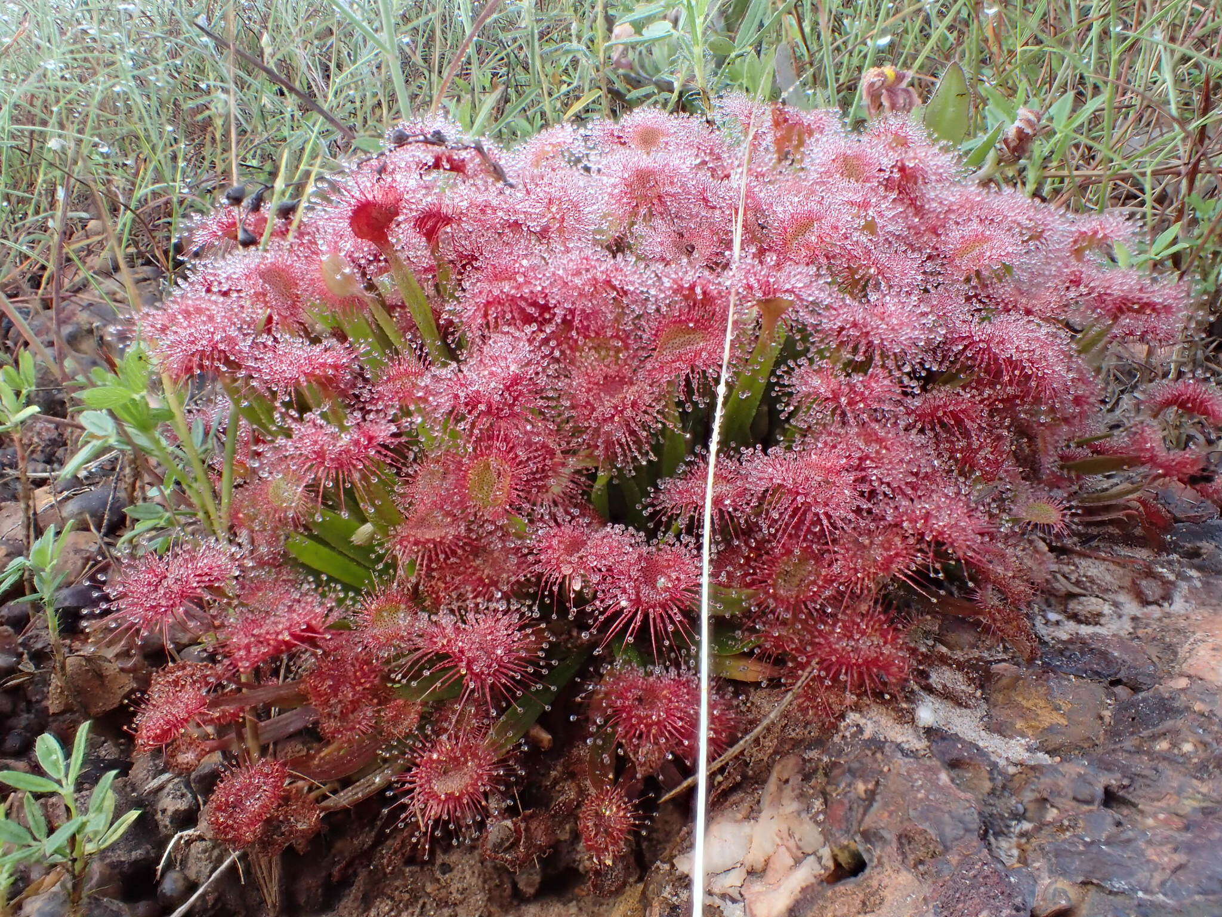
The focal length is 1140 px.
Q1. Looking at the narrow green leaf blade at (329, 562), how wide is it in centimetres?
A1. 0.3 centimeters or so.

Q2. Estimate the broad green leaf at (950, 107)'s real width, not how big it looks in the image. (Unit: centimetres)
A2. My estimate is 0.6 centimeters.

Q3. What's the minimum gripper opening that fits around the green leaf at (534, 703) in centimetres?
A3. My estimate is 0.3 centimeters.

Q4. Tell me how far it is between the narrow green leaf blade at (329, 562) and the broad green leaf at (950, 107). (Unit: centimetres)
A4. Straight line: 10.8 centimeters.

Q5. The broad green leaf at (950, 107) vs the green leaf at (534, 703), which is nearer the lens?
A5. It's the green leaf.

